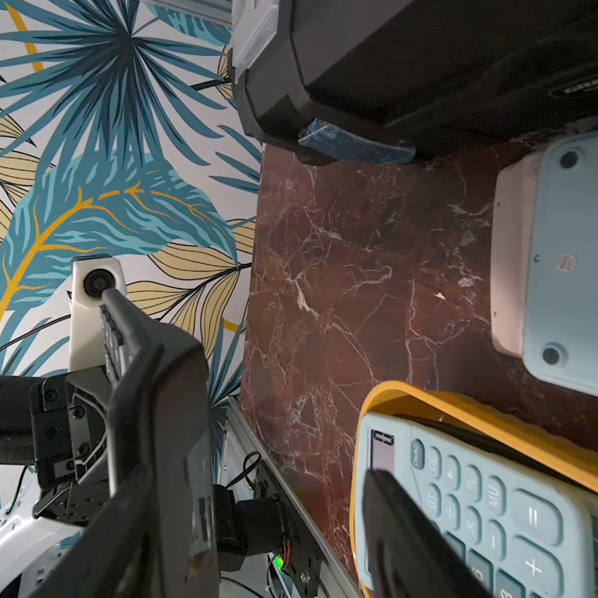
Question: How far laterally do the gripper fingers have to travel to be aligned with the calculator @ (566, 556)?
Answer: right 14.1 cm

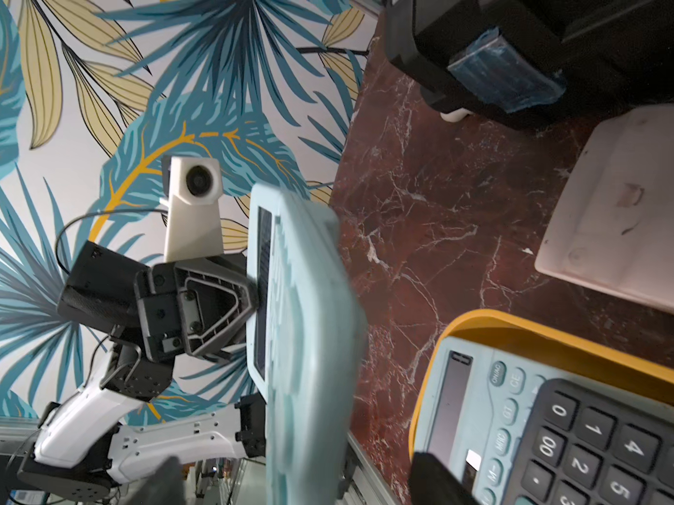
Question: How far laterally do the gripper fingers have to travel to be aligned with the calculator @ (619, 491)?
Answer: right 16.6 cm

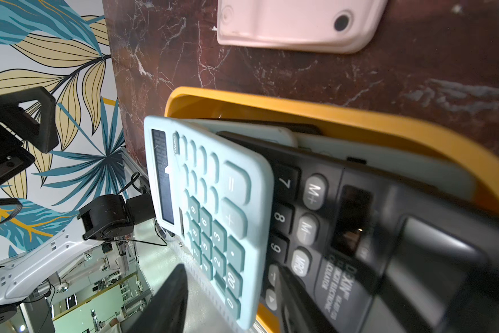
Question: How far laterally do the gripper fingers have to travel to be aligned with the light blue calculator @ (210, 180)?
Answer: left 1.3 cm

